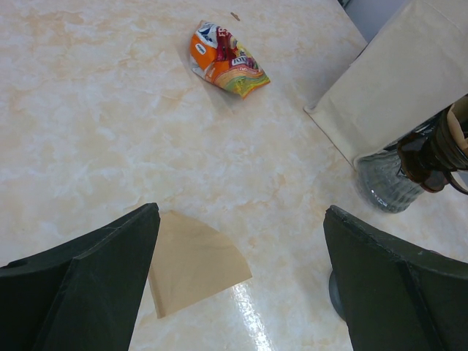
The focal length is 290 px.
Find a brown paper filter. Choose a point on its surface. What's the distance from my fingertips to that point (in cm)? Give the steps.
Where the fingertips would meet: pixel (239, 212), depth ≈ 14.9 cm
Brown paper filter: pixel (197, 262), depth ≈ 33.3 cm
Ahead = object depth - fingertip depth = 33.3 - 14.9 = 18.4 cm
Right of the fingertips ≈ -4.8 cm
Down from the fingertips ≈ 8.2 cm
Distance = √(ahead² + right² + down²) = √(18.4² + (-4.8)² + 8.2²) = 20.7 cm
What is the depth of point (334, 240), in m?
0.13
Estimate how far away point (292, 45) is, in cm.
59.4
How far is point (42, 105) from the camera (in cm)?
36.1
